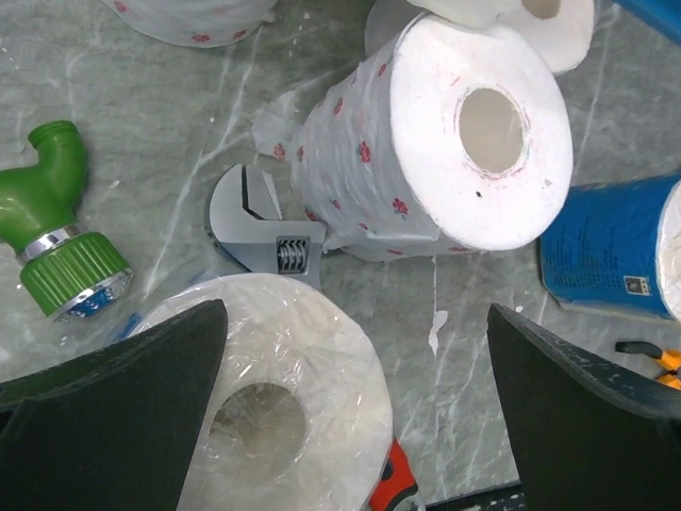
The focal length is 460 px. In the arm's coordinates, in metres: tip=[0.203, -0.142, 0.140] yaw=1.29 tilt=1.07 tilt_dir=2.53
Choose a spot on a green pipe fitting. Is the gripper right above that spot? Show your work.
Green pipe fitting: pixel (15, 204)
Where the gripper would land: (318, 310)
Error right in the picture ≈ -0.105 m
Error up in the picture ≈ 0.042 m
Picture right, in the arm's axes = (cos(yaw), sin(yaw)) = (cos(1.29), sin(1.29)) = (0.277, 0.961)
Picture up, in the arm's axes = (-sin(yaw), cos(yaw)) = (-0.961, 0.277)
Move = error right × picture right + error up × picture up = -0.105 × (0.277, 0.961) + 0.042 × (-0.961, 0.277) = (-0.069, -0.089) m
Goal = tip + move = (0.203, -0.142) + (-0.069, -0.089) = (0.134, -0.231) m
Length of the move = √((-0.069)² + (-0.089)²) = 0.113 m
Lined up (within 0.02 m)? 0.113 ≥ 0.02, so no
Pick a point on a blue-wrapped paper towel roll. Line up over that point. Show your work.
Blue-wrapped paper towel roll: pixel (620, 261)
Where the gripper would land: (318, 310)
Error right in the picture ≈ 0.226 m
Error up in the picture ≈ 0.033 m
Picture right, in the arm's axes = (cos(yaw), sin(yaw)) = (cos(1.29), sin(1.29)) = (0.277, 0.961)
Picture up, in the arm's axes = (-sin(yaw), cos(yaw)) = (-0.961, 0.277)
Move = error right × picture right + error up × picture up = 0.226 × (0.277, 0.961) + 0.033 × (-0.961, 0.277) = (0.031, 0.226) m
Goal = tip + move = (0.203, -0.142) + (0.031, 0.226) = (0.234, 0.084) m
Length of the move = √(0.031² + 0.226²) = 0.228 m
Already lined up (within 0.02 m)? 0.228 ≥ 0.02, so no
